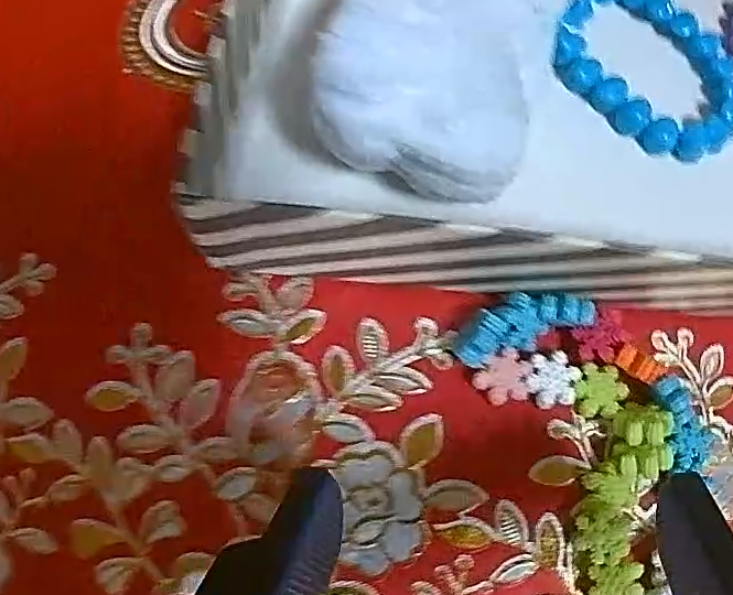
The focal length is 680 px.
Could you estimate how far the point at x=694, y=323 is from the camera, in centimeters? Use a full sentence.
Looking through the camera, the point at x=694, y=323 is about 15.5 cm away.
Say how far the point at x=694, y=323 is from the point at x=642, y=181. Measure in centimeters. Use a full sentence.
The segment joining the point at x=694, y=323 and the point at x=642, y=181 has a length of 4.0 cm.
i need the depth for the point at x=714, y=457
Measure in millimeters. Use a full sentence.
The point at x=714, y=457 sits 144 mm from the camera.
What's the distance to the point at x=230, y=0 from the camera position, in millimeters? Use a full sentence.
Along the camera's viewing axis, the point at x=230, y=0 is 140 mm out.
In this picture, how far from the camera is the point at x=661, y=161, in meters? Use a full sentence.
Seen from the camera, the point at x=661, y=161 lies at a depth of 0.168 m.
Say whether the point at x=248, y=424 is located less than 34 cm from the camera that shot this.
Yes
